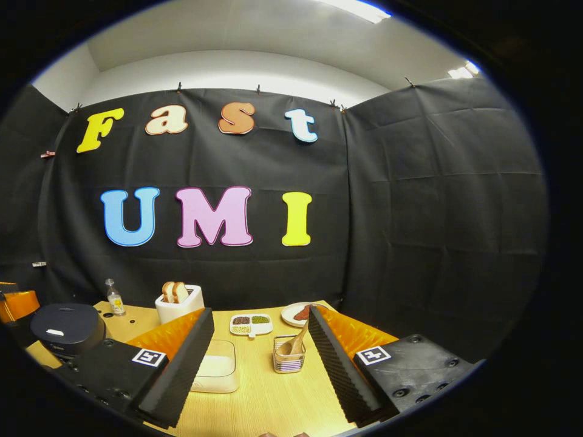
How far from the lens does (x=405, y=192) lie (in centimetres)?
98.0

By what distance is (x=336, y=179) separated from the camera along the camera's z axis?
1.217 m

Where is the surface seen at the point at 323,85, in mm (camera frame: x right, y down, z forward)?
(375, -1421, 1425)

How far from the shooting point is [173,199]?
2.543 ft

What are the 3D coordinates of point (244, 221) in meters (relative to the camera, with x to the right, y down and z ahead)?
(-0.226, 0.018, 0.920)

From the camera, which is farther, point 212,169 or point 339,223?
point 339,223

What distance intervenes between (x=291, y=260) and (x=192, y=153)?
0.808 m

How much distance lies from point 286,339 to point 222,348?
0.222 meters

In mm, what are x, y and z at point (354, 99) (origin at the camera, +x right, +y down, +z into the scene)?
(693, -1330, 1530)

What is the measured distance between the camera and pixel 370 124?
47.63 inches

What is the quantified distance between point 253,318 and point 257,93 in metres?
1.447

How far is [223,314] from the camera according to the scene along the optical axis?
27.32 inches

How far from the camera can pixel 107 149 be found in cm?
60.8

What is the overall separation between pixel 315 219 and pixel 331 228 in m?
0.127

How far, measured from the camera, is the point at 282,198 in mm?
1026

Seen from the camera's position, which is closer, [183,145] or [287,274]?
[183,145]

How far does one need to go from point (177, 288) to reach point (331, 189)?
102.6cm

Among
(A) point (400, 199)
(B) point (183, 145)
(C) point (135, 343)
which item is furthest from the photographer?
(A) point (400, 199)

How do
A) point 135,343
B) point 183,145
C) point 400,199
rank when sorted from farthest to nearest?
point 400,199, point 183,145, point 135,343

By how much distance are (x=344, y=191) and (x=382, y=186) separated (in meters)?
0.263

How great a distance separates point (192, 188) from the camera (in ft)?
2.663

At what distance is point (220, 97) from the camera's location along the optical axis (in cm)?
90.3

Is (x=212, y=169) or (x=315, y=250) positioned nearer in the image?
(x=212, y=169)
